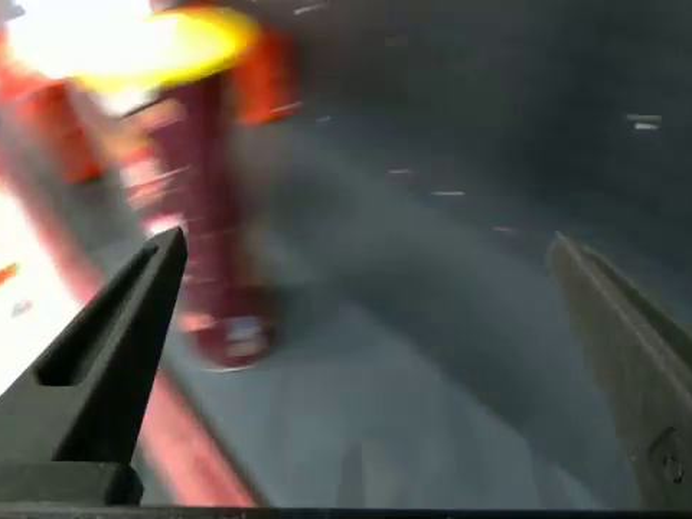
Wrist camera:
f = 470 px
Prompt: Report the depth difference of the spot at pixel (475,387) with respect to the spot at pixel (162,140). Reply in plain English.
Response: The depth of the spot at pixel (475,387) exceeds that of the spot at pixel (162,140) by 11.4 centimetres.

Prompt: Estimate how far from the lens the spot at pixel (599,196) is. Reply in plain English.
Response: The spot at pixel (599,196) is at a depth of 34.1 centimetres.

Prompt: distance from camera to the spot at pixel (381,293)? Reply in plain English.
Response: Judging by eye, the spot at pixel (381,293) is 38.6 centimetres from the camera.

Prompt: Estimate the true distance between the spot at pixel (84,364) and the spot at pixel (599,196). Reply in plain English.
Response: The segment joining the spot at pixel (84,364) and the spot at pixel (599,196) has a length of 34.9 centimetres.

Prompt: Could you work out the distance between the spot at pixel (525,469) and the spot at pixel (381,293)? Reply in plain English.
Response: A straight line from the spot at pixel (525,469) to the spot at pixel (381,293) would be 16.3 centimetres long.

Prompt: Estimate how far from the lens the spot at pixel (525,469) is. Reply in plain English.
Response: The spot at pixel (525,469) is at a depth of 28.1 centimetres.

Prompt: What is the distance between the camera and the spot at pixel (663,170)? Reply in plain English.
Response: Judging by eye, the spot at pixel (663,170) is 30.5 centimetres from the camera.

